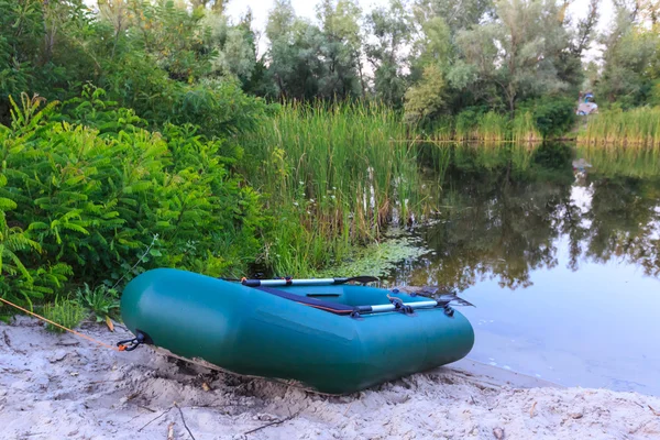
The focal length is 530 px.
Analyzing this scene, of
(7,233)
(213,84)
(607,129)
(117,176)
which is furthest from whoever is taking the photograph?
(607,129)

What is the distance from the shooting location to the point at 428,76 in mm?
27125

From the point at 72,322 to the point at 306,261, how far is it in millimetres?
2626

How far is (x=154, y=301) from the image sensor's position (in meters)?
2.24

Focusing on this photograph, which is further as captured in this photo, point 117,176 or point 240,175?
point 240,175

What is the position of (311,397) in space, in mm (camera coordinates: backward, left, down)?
(-2381, 81, 791)

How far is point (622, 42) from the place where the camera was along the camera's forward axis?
2905 cm

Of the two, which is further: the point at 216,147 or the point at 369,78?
the point at 369,78

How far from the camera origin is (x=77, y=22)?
4805mm

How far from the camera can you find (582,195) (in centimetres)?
1070

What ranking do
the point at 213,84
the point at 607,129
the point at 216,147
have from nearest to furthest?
the point at 216,147 → the point at 213,84 → the point at 607,129

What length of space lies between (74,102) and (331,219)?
9.31ft

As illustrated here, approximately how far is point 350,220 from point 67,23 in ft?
11.8

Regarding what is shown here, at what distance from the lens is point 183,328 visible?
2.18 metres

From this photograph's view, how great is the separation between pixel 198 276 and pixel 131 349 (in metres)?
0.47

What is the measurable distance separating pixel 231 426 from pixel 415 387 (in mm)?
1069

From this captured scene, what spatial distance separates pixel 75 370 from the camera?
2395mm

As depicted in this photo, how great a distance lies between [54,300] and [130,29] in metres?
3.49

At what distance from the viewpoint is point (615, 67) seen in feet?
92.7

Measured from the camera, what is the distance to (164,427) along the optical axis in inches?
76.1

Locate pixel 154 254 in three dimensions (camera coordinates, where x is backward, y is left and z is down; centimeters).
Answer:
(-321, 105, 21)

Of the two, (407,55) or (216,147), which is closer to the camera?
(216,147)

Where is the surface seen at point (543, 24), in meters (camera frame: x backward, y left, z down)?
(-28.16, -11.27, -10.29)
